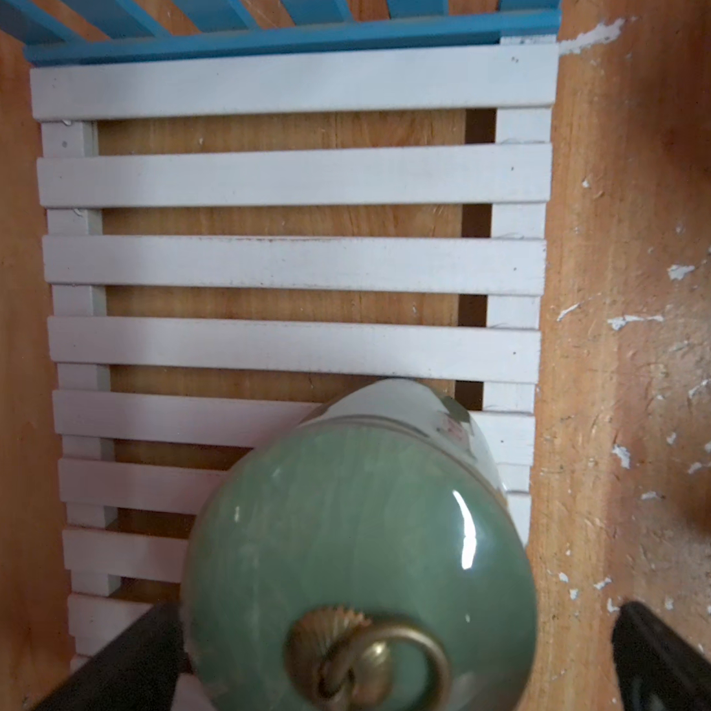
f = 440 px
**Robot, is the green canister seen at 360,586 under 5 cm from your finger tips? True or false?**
True

